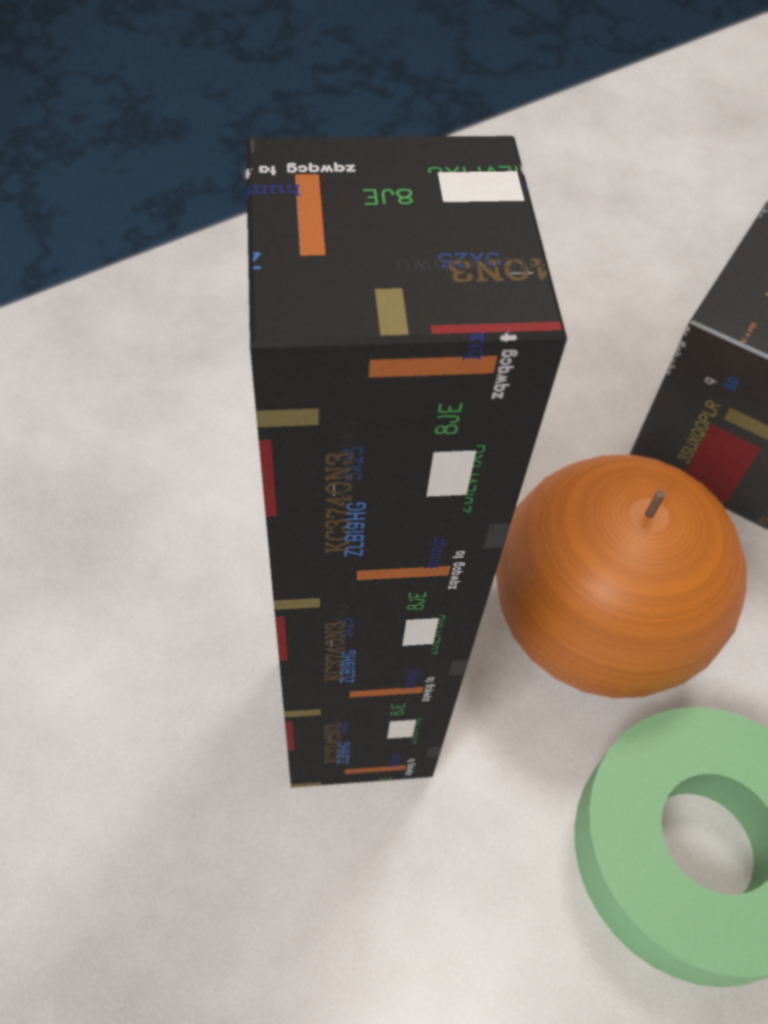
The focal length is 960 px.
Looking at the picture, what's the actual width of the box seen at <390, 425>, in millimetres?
41

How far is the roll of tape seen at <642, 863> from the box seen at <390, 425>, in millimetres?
169

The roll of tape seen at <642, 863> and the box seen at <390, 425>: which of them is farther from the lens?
roll of tape

